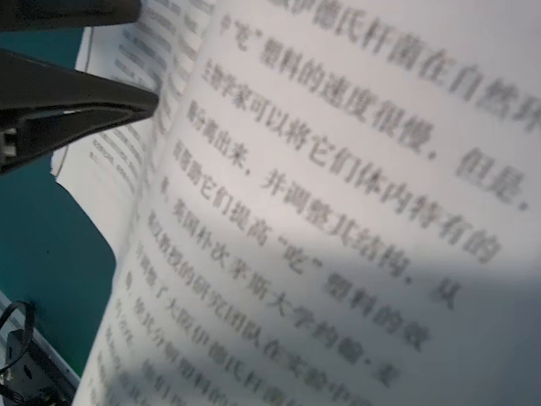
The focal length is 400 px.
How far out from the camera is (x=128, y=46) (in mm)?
224

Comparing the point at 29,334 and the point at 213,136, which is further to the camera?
the point at 29,334

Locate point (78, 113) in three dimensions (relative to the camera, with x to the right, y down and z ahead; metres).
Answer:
(-0.090, -0.038, 0.183)

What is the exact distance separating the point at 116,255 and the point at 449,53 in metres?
0.226

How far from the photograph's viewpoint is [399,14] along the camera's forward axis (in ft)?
0.197

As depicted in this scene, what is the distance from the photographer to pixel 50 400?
27.0 cm

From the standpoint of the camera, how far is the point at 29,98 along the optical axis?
0.480 feet

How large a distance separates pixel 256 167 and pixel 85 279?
0.237 m

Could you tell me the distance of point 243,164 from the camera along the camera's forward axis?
7.2 centimetres

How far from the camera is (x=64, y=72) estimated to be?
0.155 meters

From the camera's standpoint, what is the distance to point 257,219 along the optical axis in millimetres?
72

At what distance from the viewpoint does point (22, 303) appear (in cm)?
31.4

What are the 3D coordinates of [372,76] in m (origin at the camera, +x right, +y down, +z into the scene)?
(0.015, -0.018, 0.062)

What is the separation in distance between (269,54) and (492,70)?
0.033 metres

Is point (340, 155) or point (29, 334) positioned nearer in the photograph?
point (340, 155)

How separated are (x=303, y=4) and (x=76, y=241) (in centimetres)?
25.6

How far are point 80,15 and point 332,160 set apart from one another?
0.178 m

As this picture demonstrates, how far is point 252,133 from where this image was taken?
0.070 m

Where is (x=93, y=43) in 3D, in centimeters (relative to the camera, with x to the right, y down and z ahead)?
(-11.1, -9.2, 24.7)
